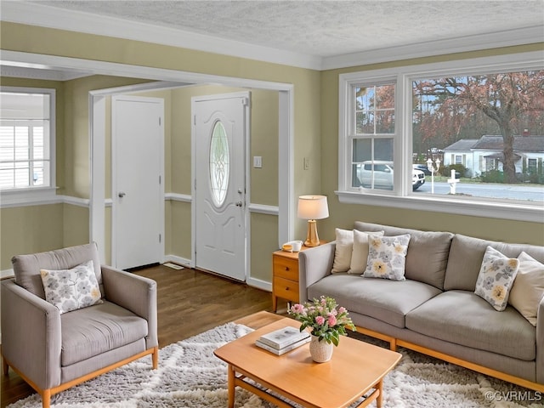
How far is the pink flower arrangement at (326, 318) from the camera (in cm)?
274.4
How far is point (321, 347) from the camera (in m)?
2.771
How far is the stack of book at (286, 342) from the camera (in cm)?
298.0
